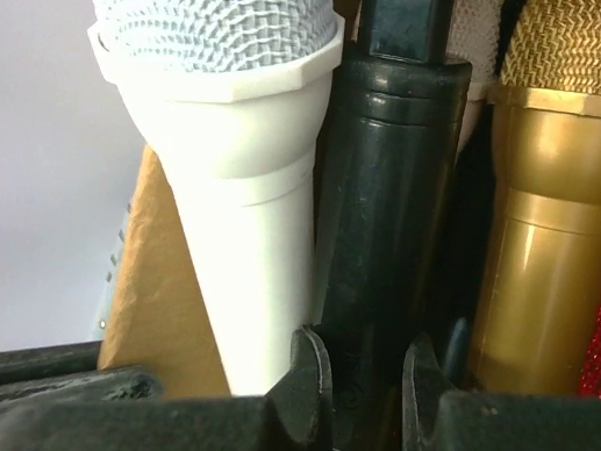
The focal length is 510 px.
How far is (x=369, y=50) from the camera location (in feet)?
0.32

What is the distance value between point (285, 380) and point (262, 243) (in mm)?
31

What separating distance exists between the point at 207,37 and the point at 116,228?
0.45 m

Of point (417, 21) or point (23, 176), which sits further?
point (23, 176)

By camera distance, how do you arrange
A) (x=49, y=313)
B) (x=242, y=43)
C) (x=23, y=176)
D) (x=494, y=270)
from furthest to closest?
(x=49, y=313) > (x=23, y=176) > (x=494, y=270) > (x=242, y=43)

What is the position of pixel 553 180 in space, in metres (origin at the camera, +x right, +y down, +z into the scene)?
(0.053, -0.009, 0.099)

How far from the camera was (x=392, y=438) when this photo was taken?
126 millimetres

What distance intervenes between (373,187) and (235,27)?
0.130 ft

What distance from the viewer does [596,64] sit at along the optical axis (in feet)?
0.31

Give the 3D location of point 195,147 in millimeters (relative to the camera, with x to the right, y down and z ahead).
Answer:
(-20, -15, 101)

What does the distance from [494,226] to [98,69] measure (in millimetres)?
380

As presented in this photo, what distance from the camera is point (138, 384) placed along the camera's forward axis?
0.520ft

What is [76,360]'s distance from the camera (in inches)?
6.09

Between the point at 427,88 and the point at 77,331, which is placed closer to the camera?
the point at 427,88

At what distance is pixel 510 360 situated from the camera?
11.1cm

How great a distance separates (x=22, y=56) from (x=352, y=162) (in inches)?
14.30

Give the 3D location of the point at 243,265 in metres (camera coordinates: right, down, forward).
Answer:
(-0.012, 0.009, 0.118)

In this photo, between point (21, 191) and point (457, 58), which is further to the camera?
point (21, 191)

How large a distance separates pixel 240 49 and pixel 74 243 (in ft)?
1.49

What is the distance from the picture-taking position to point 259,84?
0.09 m

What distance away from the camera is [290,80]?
9.3cm

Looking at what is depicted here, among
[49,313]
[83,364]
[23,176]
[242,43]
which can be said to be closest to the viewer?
[242,43]

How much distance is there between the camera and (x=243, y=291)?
0.12 metres
